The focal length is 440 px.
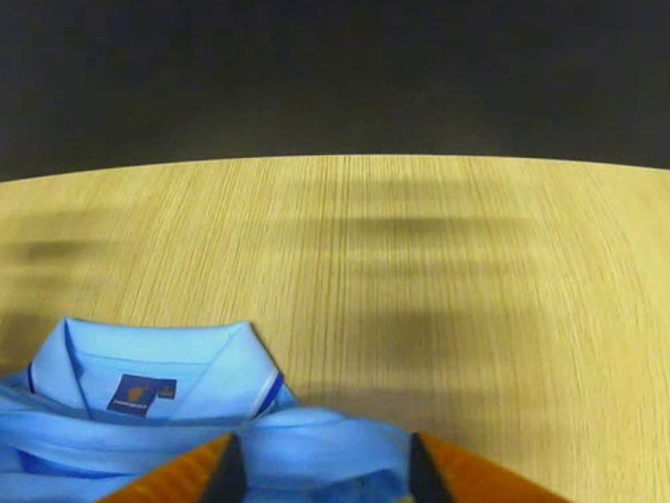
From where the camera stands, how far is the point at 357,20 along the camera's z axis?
23.6cm

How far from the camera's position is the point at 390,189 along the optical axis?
34.2cm

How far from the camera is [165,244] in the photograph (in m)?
0.319

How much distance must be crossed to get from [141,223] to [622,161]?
1.501 ft

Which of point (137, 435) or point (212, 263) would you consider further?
point (212, 263)

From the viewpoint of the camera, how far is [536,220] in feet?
1.007

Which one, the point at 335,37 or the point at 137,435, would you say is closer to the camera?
the point at 137,435

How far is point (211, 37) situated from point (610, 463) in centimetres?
39.8

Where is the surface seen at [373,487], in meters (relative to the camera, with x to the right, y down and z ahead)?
(0.020, 0.131, 0.178)

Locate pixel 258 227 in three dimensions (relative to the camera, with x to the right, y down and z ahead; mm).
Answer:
(-59, -21, 323)

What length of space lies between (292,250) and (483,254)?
13.8cm

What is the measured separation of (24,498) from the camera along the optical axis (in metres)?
0.153

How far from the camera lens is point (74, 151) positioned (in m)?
0.355

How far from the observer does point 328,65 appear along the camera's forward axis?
276 millimetres

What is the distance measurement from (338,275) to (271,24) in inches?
7.85

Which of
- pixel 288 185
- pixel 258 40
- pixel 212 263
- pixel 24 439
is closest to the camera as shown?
pixel 24 439

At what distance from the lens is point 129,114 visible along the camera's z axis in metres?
0.319

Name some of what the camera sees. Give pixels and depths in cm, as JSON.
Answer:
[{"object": "collar", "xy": [146, 362], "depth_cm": 24.2}]
